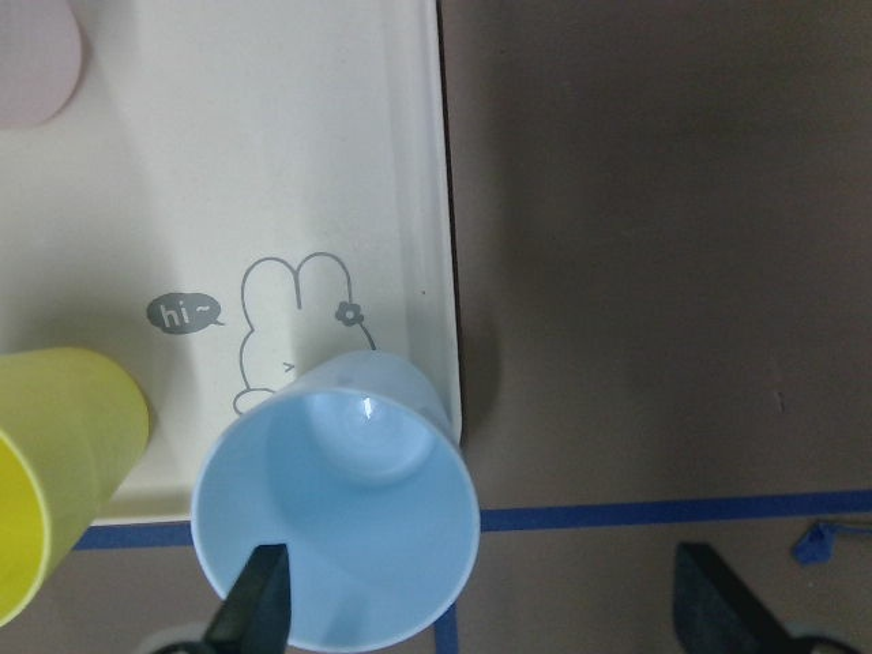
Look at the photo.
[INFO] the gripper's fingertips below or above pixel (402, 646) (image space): above
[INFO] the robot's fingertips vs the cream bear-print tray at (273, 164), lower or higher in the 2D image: lower
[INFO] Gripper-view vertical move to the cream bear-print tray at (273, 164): up
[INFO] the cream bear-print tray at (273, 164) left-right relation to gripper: left
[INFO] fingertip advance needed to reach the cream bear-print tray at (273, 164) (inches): 3
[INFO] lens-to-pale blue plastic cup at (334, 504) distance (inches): 9
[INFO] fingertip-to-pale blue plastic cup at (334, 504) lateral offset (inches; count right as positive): -2
